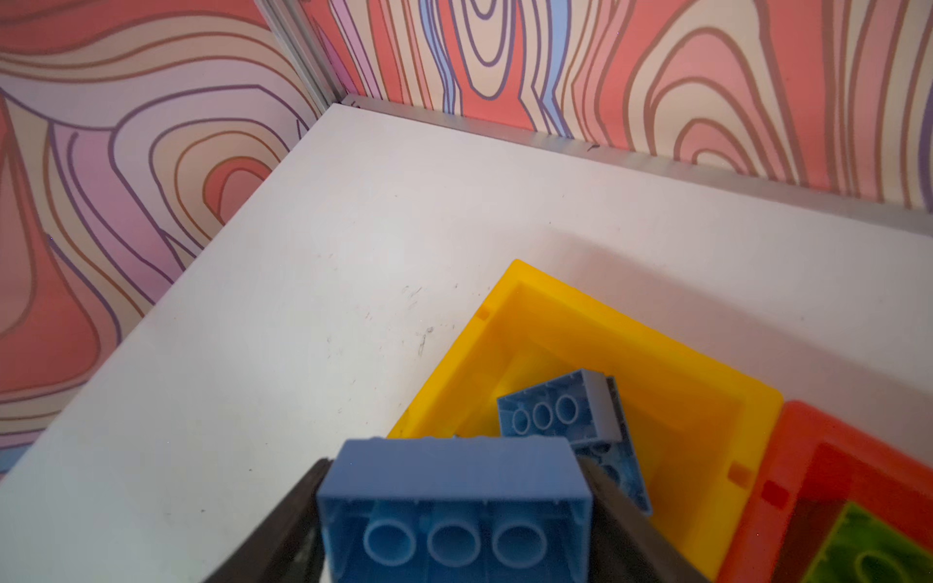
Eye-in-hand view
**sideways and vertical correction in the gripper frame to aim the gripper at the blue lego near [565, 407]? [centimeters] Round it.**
Right 6 centimeters; down 4 centimeters

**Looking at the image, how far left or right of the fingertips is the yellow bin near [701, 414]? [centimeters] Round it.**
Right 11 centimeters

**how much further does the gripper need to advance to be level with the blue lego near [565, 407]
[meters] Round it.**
0.06 meters

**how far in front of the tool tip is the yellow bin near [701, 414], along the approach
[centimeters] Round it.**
4 centimeters

